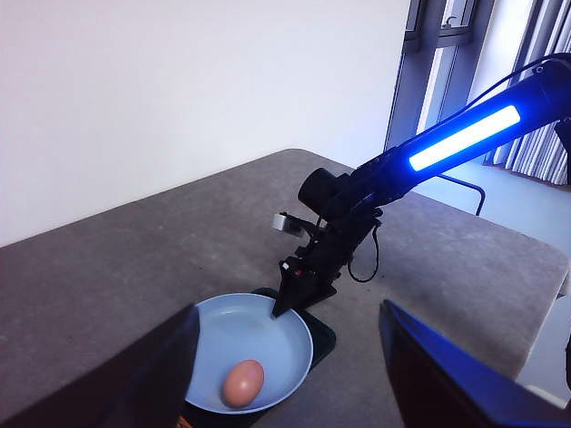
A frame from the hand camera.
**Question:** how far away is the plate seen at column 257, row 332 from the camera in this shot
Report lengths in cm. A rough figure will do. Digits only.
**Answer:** 62

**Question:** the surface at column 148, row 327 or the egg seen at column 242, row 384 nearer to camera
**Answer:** egg seen at column 242, row 384

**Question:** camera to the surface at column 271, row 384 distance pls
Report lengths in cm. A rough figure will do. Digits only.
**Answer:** 53

